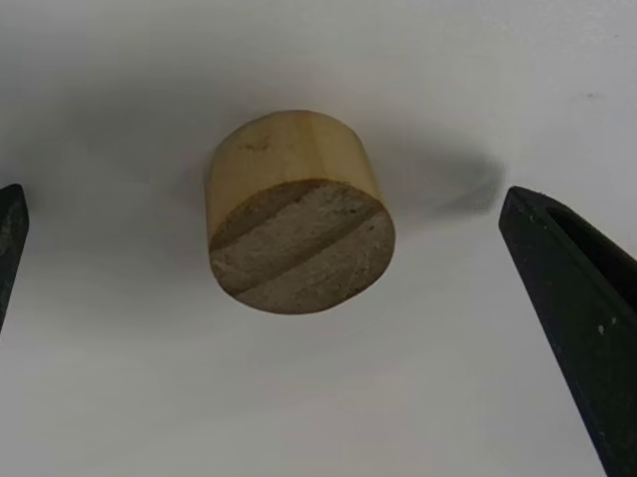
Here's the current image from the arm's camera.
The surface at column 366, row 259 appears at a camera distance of 12 cm.
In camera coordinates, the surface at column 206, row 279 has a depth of 14 cm.
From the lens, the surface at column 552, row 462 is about 22 cm away.
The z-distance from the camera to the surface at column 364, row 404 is 18 cm.
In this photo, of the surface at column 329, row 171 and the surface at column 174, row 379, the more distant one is the surface at column 174, row 379.
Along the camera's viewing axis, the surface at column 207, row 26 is 10 cm out.
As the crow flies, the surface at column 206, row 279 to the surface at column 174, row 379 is 4 cm.
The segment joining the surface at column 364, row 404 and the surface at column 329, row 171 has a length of 10 cm.
